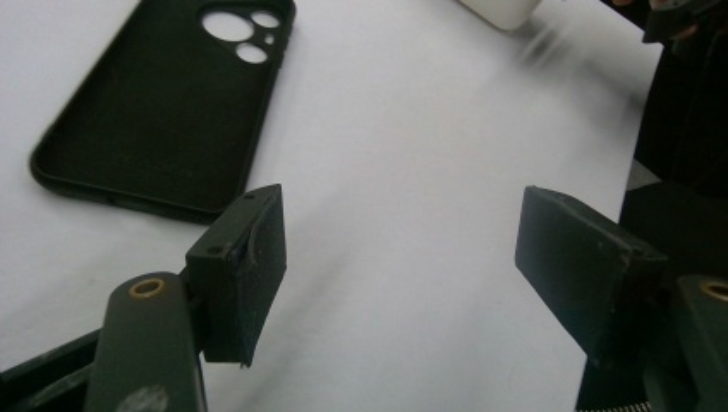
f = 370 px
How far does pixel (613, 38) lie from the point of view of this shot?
Around 415mm.
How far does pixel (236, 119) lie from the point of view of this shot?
Around 189mm.
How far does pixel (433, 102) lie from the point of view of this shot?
Around 252mm.
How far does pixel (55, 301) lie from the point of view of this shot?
Around 127mm.
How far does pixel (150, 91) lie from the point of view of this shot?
Around 180mm.
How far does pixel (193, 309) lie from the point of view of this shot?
Around 66mm.
